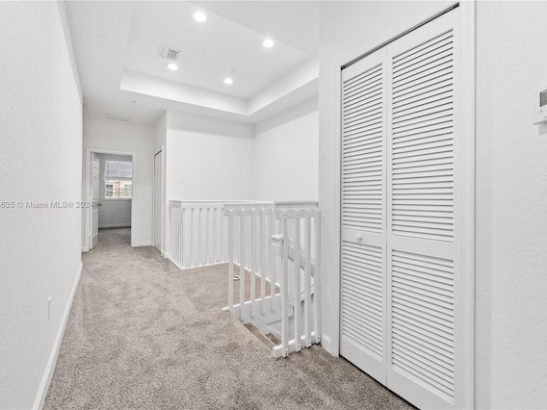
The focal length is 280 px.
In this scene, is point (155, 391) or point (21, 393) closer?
point (21, 393)

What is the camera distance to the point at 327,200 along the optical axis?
188 centimetres

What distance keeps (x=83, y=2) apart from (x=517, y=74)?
2.82 meters

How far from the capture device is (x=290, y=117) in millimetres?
4483

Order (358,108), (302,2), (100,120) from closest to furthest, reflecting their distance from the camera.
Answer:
1. (358,108)
2. (302,2)
3. (100,120)

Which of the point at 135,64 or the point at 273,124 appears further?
the point at 273,124

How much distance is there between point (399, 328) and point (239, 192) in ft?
13.9

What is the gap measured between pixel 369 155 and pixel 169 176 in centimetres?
378

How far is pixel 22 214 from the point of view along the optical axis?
3.83 feet

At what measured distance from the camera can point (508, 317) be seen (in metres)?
1.05

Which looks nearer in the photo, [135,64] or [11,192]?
[11,192]

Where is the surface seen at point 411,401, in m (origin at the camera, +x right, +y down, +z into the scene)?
(0.69, 0.99, 1.38)

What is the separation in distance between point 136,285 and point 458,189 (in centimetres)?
327

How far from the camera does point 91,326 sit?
2.20 meters

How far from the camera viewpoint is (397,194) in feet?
4.80

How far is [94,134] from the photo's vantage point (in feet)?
17.1

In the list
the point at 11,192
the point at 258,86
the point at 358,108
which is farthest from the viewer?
the point at 258,86

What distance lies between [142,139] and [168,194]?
5.93ft

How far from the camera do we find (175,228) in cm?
433

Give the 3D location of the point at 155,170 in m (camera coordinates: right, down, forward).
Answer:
(-2.33, -0.68, 5.54)

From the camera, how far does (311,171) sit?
403 centimetres

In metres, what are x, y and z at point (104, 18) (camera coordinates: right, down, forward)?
(-1.41, -1.56, 2.35)

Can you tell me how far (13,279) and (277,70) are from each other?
3651 millimetres
